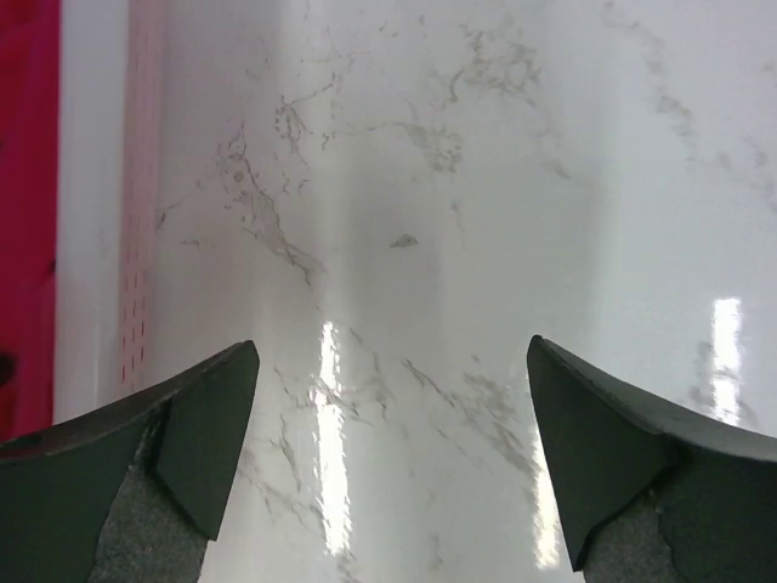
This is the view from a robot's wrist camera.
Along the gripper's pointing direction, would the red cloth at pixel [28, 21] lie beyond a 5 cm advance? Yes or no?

no

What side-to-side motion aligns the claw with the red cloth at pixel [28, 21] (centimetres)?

8.1 cm left

